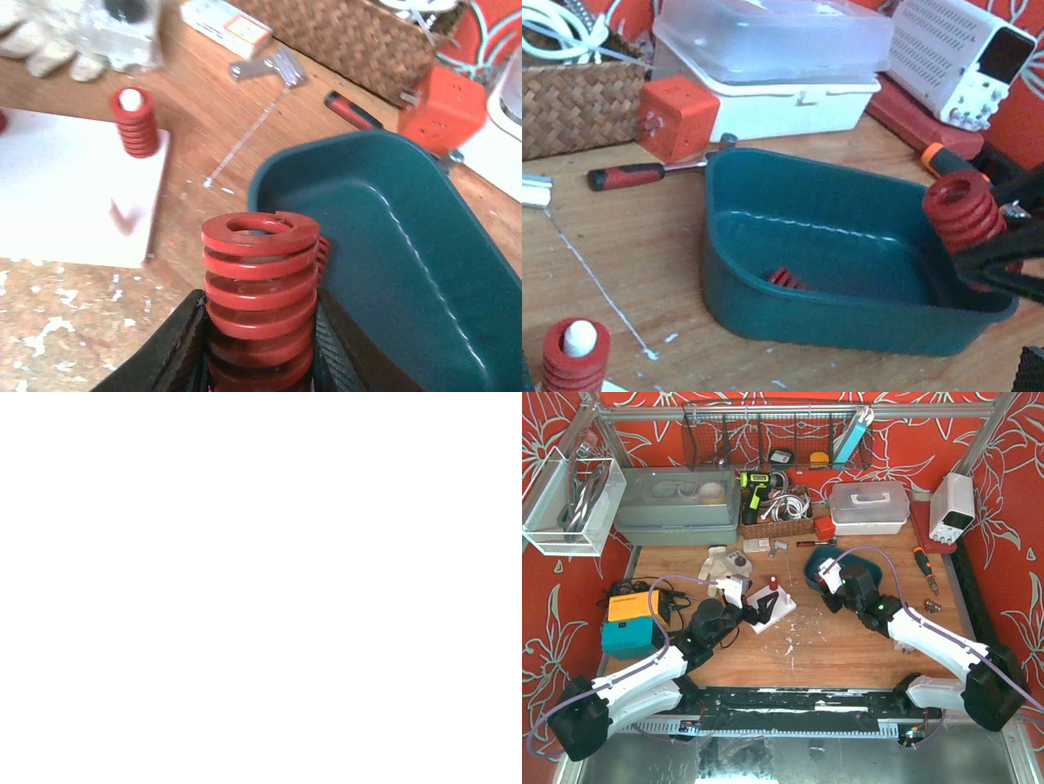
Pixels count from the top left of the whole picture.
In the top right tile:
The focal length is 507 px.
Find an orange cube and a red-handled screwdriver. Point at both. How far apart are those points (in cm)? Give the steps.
Orange cube: pixel (678, 120), depth ≈ 46.1 cm
Red-handled screwdriver: pixel (636, 174), depth ≈ 43.5 cm
Offset in the image plane ≈ 5.9 cm
Depth offset = 46.1 − 43.5 = 2.6 cm
Total distance = √(offset in the image plane² + depth offset²) = √(5.9² + 2.6²) = 6.4 cm
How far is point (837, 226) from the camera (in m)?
0.481
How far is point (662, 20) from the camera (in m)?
0.555
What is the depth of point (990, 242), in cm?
21.7
